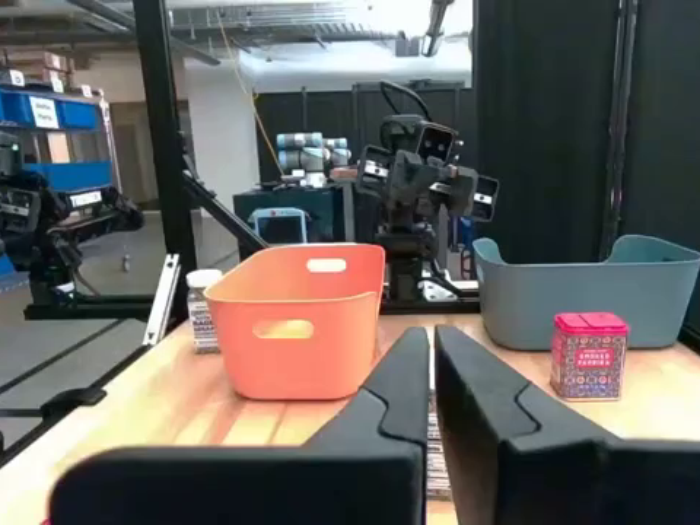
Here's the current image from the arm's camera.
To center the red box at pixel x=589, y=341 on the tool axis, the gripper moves 8 in right and 7 in down.
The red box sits 19 in from the camera.
